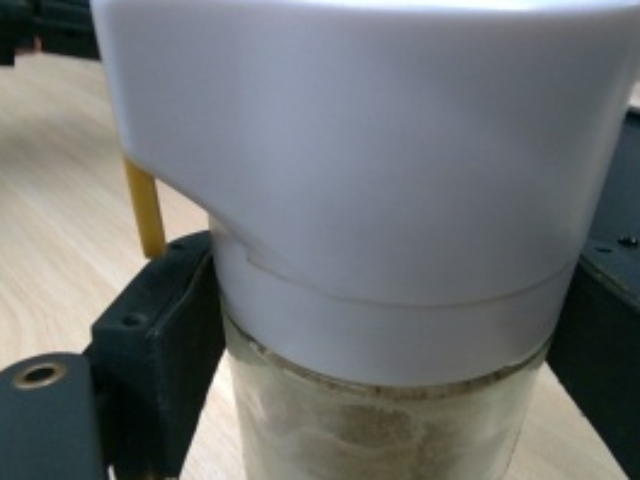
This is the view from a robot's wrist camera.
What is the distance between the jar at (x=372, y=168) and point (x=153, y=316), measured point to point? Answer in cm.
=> 3.7 cm
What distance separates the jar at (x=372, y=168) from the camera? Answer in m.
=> 0.055 m
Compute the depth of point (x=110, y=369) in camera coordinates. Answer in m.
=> 0.071 m
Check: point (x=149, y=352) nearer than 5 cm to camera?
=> No
